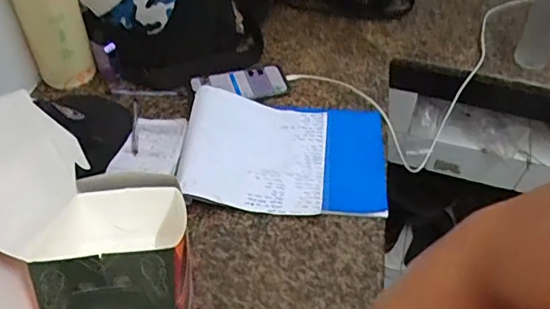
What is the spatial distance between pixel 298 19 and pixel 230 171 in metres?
0.401

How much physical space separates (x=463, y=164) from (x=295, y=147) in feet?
1.619

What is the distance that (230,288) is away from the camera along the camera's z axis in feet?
2.150

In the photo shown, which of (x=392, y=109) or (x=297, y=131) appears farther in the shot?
(x=392, y=109)

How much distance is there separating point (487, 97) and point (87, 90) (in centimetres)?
73.3

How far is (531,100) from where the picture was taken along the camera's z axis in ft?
3.050

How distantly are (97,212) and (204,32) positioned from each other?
16.69 inches

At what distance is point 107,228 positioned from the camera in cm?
59.3

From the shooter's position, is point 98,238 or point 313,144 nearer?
point 98,238

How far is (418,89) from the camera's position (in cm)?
102.4

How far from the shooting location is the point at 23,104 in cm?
54.4

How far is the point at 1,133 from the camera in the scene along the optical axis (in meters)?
0.491

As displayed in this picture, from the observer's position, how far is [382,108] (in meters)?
0.871

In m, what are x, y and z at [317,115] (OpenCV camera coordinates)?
(0.070, -0.065, 0.850)

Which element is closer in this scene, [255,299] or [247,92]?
[255,299]

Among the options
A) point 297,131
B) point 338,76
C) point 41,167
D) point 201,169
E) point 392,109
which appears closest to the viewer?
point 41,167

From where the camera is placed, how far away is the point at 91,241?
587 millimetres

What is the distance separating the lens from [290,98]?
2.926ft

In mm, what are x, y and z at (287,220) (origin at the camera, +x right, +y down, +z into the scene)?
(18, 93, 725)

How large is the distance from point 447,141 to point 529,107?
0.613 ft

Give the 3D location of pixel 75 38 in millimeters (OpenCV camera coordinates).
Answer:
(-322, -188, 841)

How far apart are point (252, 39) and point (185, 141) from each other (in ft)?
0.867

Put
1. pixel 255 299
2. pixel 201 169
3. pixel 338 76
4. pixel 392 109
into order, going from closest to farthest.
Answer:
pixel 255 299, pixel 201 169, pixel 338 76, pixel 392 109
